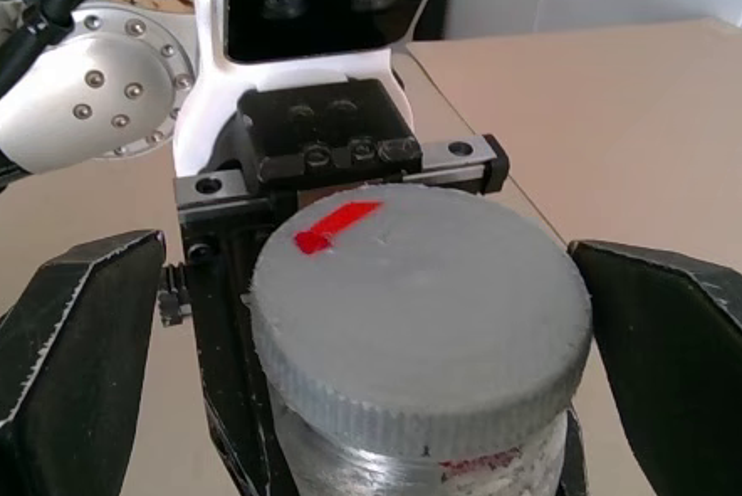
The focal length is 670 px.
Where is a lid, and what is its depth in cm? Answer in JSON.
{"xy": [420, 308], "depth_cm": 8.9}
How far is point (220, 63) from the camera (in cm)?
14.9
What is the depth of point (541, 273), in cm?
9.5
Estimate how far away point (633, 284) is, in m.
0.086
